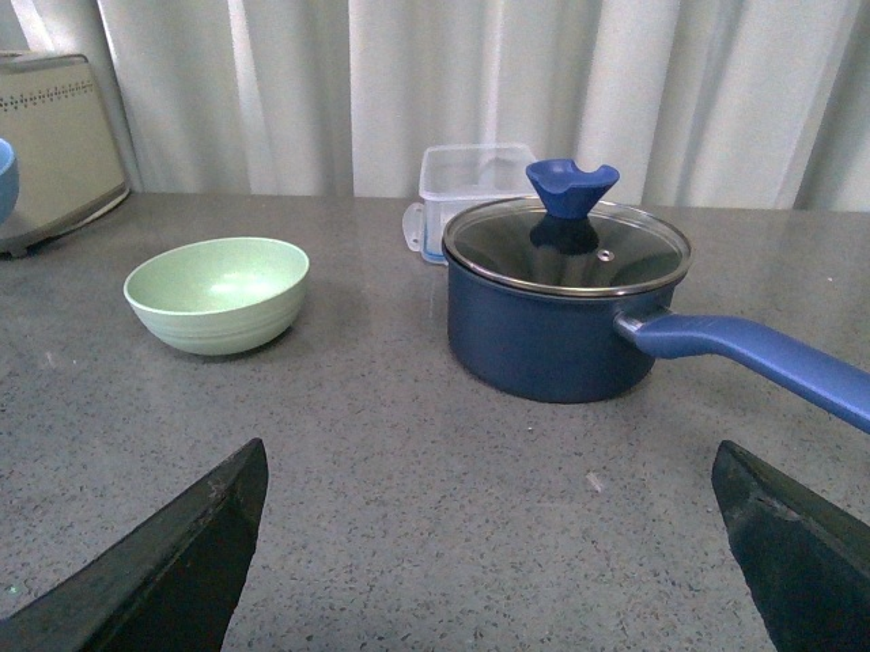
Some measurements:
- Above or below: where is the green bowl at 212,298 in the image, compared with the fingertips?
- above
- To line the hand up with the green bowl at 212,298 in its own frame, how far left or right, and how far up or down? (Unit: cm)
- left: 20.3 centimeters, then down: 14.0 centimeters
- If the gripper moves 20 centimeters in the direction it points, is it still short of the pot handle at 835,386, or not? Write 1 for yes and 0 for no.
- 0
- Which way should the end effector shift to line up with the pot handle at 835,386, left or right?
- right
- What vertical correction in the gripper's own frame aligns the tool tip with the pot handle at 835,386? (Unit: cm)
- down: 6.5 centimeters
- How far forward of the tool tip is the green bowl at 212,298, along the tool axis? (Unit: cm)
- 34.6 centimeters
